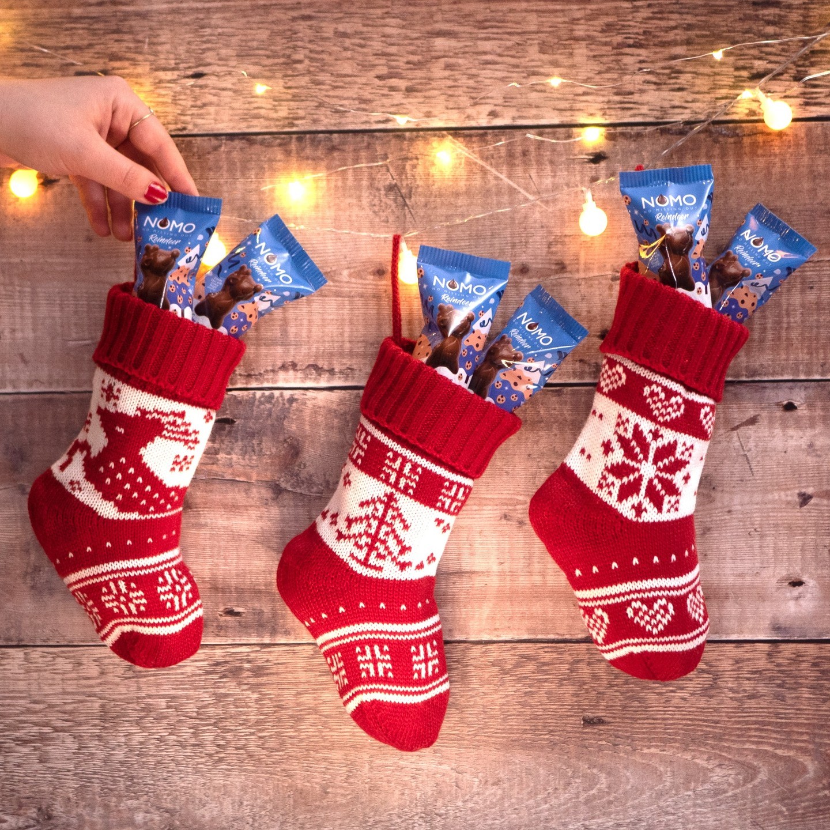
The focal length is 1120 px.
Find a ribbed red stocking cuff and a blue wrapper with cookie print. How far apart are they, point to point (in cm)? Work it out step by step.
Ribbed red stocking cuff: pixel (433, 411), depth ≈ 68.7 cm
Blue wrapper with cookie print: pixel (672, 224), depth ≈ 69.6 cm
Difference across the image ≈ 18.9 cm
Depth difference = 69.6 - 68.7 = 0.9 cm
Total distance = sqrt(difference across the image^2 + depth difference^2) = sqrt(18.9^2 + 0.9^2) = 18.9 cm
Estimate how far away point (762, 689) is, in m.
0.75
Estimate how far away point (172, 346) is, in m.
0.68
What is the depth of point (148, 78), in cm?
75.1
